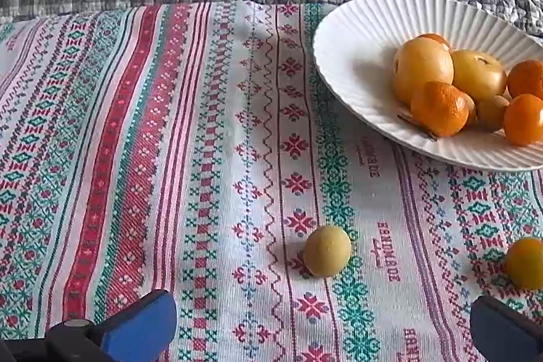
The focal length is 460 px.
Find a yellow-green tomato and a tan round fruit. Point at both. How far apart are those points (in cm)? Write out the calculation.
Yellow-green tomato: at (328, 246), depth ≈ 23.7 cm
Tan round fruit: at (421, 62), depth ≈ 30.3 cm
Offset across the image ≈ 13.3 cm
Depth offset = 30.3 - 23.7 = 6.6 cm
Total distance = √(offset across the image² + depth offset²) = √(13.3² + 6.6²) = 14.8 cm
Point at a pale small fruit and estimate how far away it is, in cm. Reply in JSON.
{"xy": [479, 73], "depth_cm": 31.7}
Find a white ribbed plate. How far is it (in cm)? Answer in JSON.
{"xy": [355, 42], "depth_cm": 34.4}
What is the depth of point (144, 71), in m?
0.33
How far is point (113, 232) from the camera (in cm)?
24.3
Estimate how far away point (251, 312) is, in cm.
22.2
